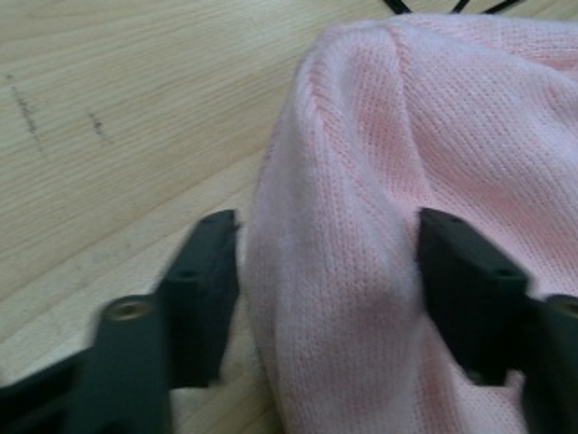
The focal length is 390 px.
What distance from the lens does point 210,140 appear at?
0.150m

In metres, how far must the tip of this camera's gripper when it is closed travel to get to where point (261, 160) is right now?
0.050

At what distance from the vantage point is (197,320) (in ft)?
0.226

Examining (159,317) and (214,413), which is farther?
(214,413)

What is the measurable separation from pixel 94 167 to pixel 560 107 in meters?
0.153

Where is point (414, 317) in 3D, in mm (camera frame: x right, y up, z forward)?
(28, -22, 87)

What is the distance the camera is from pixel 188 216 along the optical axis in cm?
13.8

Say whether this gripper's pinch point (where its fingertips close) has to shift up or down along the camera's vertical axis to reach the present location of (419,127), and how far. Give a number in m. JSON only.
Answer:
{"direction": "up", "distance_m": 0.032}

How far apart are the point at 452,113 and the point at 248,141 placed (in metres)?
0.076

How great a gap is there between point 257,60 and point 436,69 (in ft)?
0.278

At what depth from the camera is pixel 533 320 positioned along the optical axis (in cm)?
6.6

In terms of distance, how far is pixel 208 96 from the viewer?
156mm

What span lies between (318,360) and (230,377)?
0.051 m

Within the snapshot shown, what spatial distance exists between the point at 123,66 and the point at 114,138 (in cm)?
3.4

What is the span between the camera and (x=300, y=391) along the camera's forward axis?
0.272 feet

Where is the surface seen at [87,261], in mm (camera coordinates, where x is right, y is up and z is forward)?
(-67, -15, 130)

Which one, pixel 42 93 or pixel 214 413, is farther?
pixel 42 93

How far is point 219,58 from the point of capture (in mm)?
163

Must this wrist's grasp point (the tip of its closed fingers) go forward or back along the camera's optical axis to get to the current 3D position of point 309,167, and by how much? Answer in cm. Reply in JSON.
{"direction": "back", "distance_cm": 3.0}

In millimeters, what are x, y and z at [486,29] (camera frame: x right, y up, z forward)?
(62, 59, 122)

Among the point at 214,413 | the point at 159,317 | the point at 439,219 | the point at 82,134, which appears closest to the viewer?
the point at 159,317

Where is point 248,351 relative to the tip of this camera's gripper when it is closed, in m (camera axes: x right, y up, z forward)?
(-0.022, -0.035, 0.011)

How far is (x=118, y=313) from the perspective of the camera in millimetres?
64

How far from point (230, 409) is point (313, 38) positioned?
14.9 cm

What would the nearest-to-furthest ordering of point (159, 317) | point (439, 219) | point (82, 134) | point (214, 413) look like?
1. point (159, 317)
2. point (439, 219)
3. point (214, 413)
4. point (82, 134)

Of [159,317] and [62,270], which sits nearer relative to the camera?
[159,317]

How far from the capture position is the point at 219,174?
0.476ft
